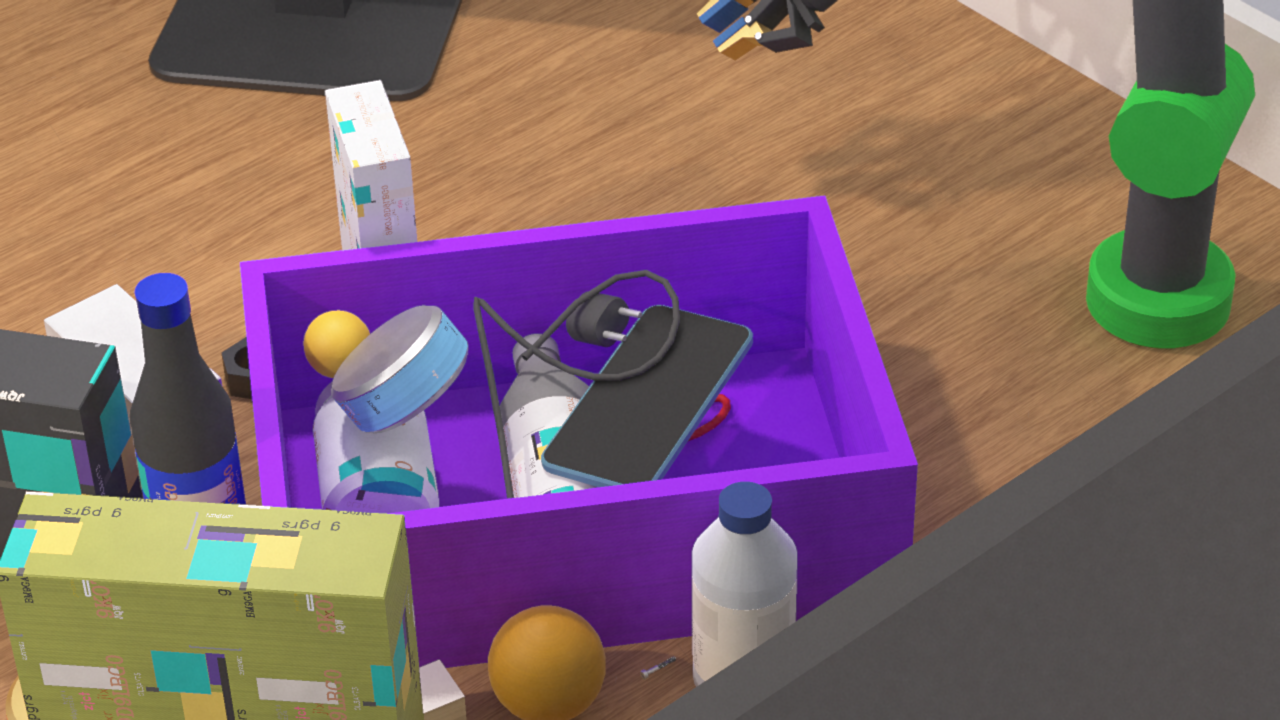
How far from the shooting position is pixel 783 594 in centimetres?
166.2

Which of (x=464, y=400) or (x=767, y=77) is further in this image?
(x=767, y=77)

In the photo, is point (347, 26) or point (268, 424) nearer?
point (268, 424)

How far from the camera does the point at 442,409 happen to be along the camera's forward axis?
1915 millimetres

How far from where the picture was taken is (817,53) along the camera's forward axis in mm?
2219

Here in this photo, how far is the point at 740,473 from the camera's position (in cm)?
169.3

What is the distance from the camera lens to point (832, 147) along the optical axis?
2129 millimetres

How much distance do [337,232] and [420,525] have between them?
0.45 m

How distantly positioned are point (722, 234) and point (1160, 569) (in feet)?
2.48

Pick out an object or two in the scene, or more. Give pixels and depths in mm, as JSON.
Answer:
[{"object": "ball", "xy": [546, 664], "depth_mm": 1663}]

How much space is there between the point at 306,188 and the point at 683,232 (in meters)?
0.36

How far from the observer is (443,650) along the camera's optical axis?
1.73 metres

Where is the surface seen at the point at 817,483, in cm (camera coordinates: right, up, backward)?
(10.3, -7.2, -169.4)

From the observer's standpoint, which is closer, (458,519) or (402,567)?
(402,567)

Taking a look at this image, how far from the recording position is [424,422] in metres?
1.84

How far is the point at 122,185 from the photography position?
210.8 cm

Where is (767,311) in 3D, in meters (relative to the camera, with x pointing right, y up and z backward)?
(0.085, 0.032, -1.929)

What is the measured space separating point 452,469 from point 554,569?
0.618 ft
